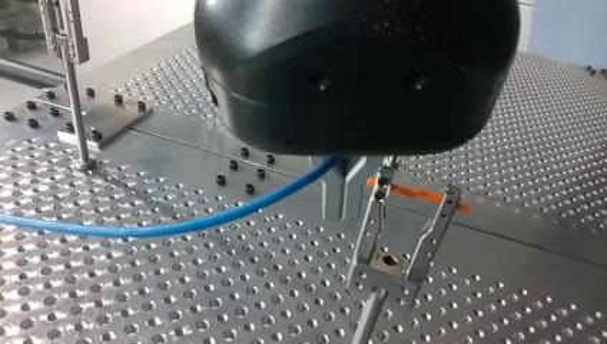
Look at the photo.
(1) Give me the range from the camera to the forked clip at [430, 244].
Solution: 18.9cm
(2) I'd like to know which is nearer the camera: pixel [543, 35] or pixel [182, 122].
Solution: Pixel [182, 122]
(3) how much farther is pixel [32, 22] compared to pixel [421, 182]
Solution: 162.4cm
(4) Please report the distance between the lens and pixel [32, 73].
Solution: 61.4cm
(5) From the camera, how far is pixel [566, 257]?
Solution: 41.4cm
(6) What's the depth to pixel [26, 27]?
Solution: 210.6cm
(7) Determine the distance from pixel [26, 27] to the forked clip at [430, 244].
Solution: 250.2cm
